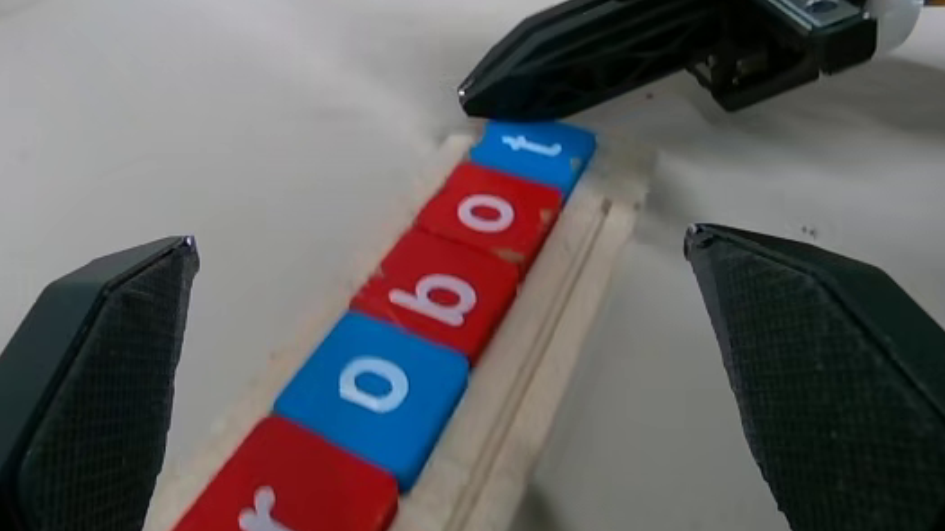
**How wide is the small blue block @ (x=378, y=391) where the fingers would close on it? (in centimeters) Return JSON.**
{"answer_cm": 3.2}

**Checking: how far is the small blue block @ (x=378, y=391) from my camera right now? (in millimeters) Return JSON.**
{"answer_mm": 140}

